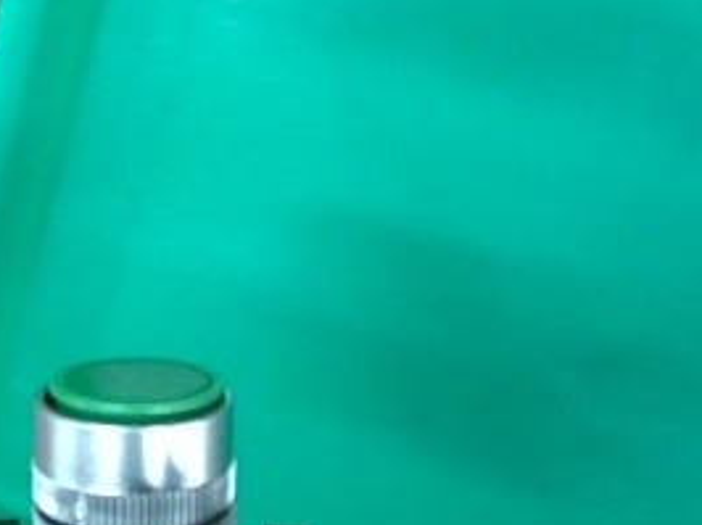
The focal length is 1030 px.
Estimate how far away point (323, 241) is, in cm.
27.6
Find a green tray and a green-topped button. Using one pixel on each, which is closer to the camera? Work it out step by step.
Green tray: pixel (579, 183), depth ≈ 25.8 cm
Green-topped button: pixel (133, 394), depth ≈ 14.2 cm
Comparison: 14.2 < 25.8
Answer: green-topped button
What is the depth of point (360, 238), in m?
0.27
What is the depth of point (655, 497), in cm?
28.1
